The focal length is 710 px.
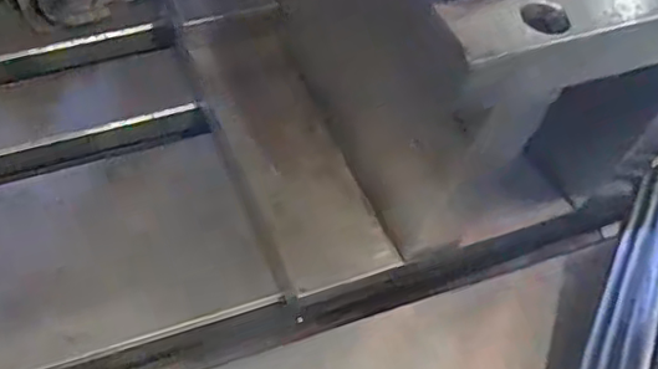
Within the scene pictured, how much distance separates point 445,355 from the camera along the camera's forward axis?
477mm

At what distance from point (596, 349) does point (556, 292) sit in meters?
0.068

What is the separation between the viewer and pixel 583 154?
0.509 metres

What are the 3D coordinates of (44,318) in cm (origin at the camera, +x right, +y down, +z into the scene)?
(-18.8, 9.0, 44.7)

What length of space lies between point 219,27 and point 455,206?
227mm

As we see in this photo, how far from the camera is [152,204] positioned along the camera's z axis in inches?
20.11

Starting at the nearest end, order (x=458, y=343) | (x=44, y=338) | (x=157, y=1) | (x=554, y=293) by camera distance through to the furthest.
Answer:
1. (x=44, y=338)
2. (x=458, y=343)
3. (x=554, y=293)
4. (x=157, y=1)

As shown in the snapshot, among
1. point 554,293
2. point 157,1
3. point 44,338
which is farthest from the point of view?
point 157,1

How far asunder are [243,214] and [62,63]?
0.696ft

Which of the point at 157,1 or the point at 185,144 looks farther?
the point at 157,1

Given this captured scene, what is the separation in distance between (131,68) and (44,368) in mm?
272

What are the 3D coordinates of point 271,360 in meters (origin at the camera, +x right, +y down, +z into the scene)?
(-0.038, 0.113, 0.459)

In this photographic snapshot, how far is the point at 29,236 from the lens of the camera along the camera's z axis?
1.556 feet

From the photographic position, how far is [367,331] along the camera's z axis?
0.469 m

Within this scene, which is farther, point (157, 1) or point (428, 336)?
point (157, 1)

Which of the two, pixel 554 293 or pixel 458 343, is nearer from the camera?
pixel 458 343

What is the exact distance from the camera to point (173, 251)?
1.632ft

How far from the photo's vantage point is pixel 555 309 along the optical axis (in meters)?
0.528

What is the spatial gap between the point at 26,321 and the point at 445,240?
286mm

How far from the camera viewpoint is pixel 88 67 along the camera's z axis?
0.579 metres

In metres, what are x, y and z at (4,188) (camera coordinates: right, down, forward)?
(-0.240, 0.003, 0.492)

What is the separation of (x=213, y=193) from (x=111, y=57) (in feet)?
0.556

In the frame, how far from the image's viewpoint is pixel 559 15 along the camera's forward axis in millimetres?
337
